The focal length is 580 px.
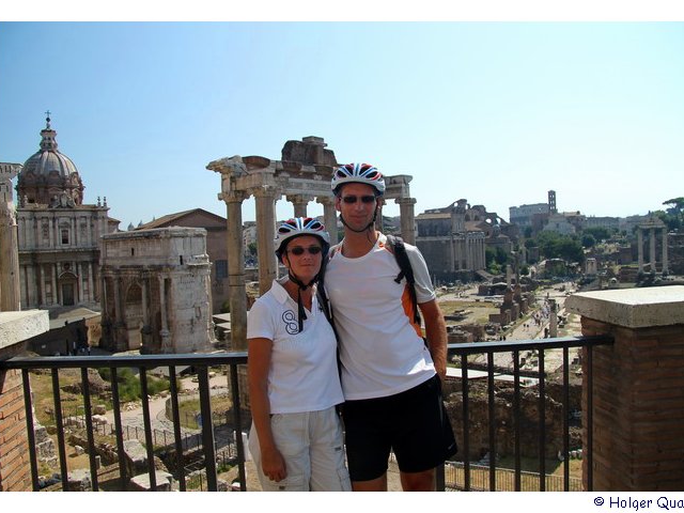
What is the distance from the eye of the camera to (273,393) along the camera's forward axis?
9.56ft

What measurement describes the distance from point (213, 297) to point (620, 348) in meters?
44.3

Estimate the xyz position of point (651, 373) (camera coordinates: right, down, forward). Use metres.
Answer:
(1.95, 0.74, 3.64)

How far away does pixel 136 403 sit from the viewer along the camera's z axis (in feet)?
66.9

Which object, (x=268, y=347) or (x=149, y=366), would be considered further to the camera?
(x=149, y=366)

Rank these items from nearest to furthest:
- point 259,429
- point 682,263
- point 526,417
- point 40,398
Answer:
point 259,429 → point 526,417 → point 40,398 → point 682,263

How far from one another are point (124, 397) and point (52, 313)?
23049mm

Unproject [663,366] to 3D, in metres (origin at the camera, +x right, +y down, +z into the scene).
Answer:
(2.03, 0.69, 3.65)

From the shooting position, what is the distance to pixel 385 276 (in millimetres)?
3094

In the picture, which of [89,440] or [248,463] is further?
[248,463]

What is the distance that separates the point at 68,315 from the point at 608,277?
184ft

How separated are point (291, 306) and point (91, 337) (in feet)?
120

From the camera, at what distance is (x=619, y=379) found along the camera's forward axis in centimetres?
376

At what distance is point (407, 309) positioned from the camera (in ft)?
10.4

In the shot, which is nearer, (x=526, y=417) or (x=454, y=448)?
(x=454, y=448)

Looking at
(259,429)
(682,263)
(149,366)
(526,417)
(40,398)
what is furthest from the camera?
(682,263)

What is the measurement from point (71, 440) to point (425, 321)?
45.6 ft

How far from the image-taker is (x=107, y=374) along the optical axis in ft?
82.7

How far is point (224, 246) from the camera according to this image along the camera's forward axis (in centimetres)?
4857

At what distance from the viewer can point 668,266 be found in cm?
6859

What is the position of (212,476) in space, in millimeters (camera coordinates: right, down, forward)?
(-805, 1362, 3610)

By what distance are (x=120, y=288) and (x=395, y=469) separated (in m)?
26.7

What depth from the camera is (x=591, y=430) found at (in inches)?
159
